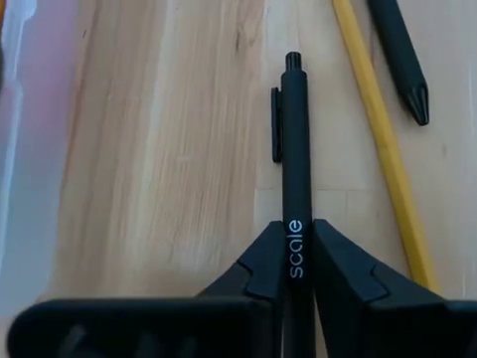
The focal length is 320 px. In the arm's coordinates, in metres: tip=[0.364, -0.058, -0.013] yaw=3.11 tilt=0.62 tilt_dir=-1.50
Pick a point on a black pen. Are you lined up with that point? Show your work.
Black pen: pixel (294, 149)
Going straight down, the gripper lands at: (301, 239)
Error right in the picture ≈ -0.002 m
Error up in the picture ≈ 0.027 m
Picture right, in the arm's axes = (cos(yaw), sin(yaw)) = (cos(3.11), sin(3.11)) = (-1.000, 0.032)
Picture up, in the arm's axes = (-sin(yaw), cos(yaw)) = (-0.032, -1.000)
Move = error right × picture right + error up × picture up = -0.002 × (-1.000, 0.032) + 0.027 × (-0.032, -1.000) = (0.001, -0.027) m
Target = tip + move = (0.364, -0.058) + (0.001, -0.027) = (0.365, -0.085) m
Length of the move = √(0.001² + (-0.027)²) = 0.027 m
Lined up (within 0.02 m)? 0.027 ≥ 0.02, so no
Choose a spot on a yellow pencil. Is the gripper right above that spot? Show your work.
Yellow pencil: pixel (385, 160)
Going straight down, the gripper lands at: (301, 239)
Error right in the picture ≈ 0.027 m
Error up in the picture ≈ 0.024 m
Picture right, in the arm's axes = (cos(yaw), sin(yaw)) = (cos(3.11), sin(3.11)) = (-1.000, 0.032)
Picture up, in the arm's axes = (-sin(yaw), cos(yaw)) = (-0.032, -1.000)
Move = error right × picture right + error up × picture up = 0.027 × (-1.000, 0.032) + 0.024 × (-0.032, -1.000) = (-0.028, -0.023) m
Target = tip + move = (0.364, -0.058) + (-0.028, -0.023) = (0.336, -0.081) m
Length of the move = √((-0.028)² + (-0.023)²) = 0.036 m
Lined up (within 0.02 m)? 0.036 ≥ 0.02, so no
